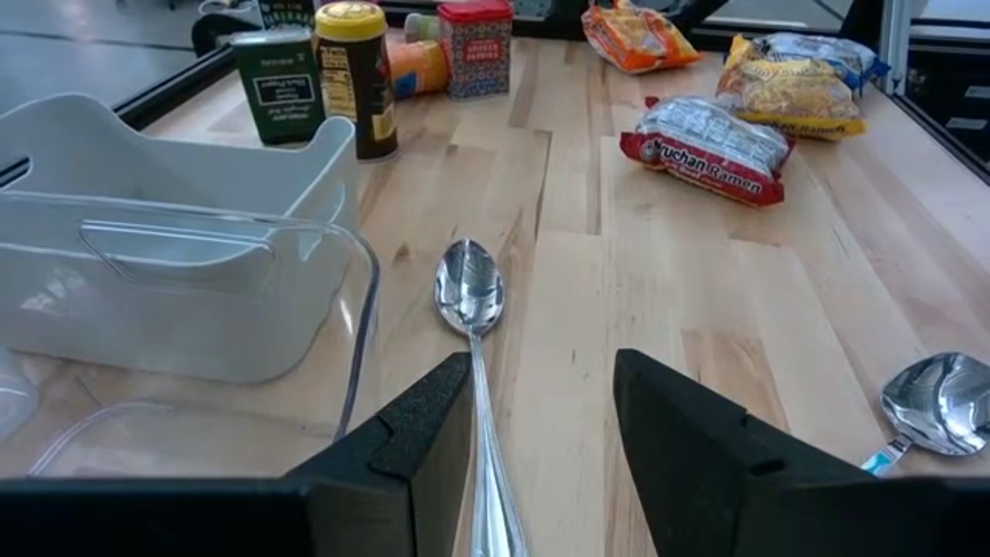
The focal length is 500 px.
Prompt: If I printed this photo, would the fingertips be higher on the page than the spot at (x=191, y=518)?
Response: Yep.

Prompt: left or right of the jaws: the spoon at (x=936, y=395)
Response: Right.

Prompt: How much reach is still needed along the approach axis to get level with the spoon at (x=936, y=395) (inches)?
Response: 4.0 in.

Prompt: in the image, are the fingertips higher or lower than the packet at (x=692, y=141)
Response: Lower.

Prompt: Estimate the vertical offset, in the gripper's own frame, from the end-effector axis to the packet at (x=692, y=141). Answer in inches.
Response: Up 1.1 in.

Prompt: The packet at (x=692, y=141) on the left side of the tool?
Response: Nope.

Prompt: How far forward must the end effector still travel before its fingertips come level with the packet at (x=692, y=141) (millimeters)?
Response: 291 mm.

